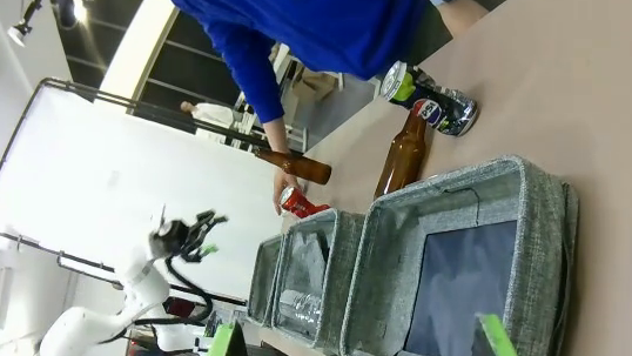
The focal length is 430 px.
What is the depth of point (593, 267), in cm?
33.0
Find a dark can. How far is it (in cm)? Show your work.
Position in the image: (448, 111)
Endpoints: (387, 75), (471, 124)
Apparent size = sqrt((471 - 387)**2 + (124 - 75)**2) = 97 px
Physical size ~ 13.1 cm
Distance from the camera = focal length * physical size / apparent size = 430 * 13.1 / 97 = 58.1 cm
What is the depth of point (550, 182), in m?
0.347
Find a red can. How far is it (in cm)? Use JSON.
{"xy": [294, 201], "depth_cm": 91.7}
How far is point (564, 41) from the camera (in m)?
0.422
